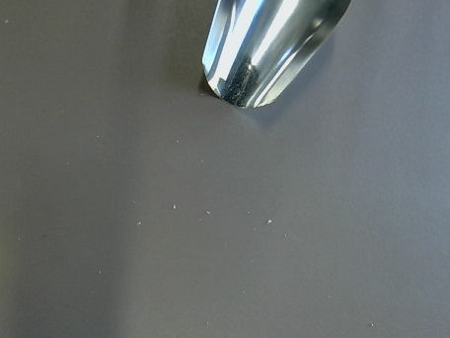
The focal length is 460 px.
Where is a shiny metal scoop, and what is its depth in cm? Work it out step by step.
Pixel: (278, 11)
Edge pixels: (215, 11), (322, 43)
Apparent size = √((322 - 215)² + (43 - 11)²) = 112 px
Actual size ≈ 8.7 cm
Depth = focal length × actual size / apparent size = 460 × 8.7 / 112 = 35.7 cm
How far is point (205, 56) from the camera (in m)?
0.353
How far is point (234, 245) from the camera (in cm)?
37.0
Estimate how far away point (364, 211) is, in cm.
37.1
